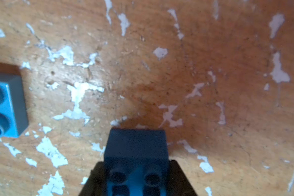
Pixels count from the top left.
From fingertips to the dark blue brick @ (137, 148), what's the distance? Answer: 0.7 inches
